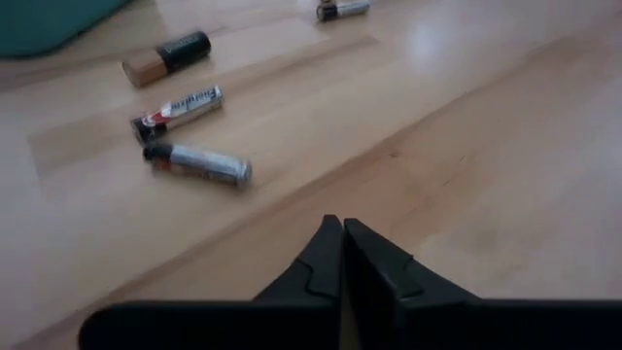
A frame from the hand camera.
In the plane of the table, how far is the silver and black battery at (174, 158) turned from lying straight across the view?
14 degrees
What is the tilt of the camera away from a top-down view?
40 degrees
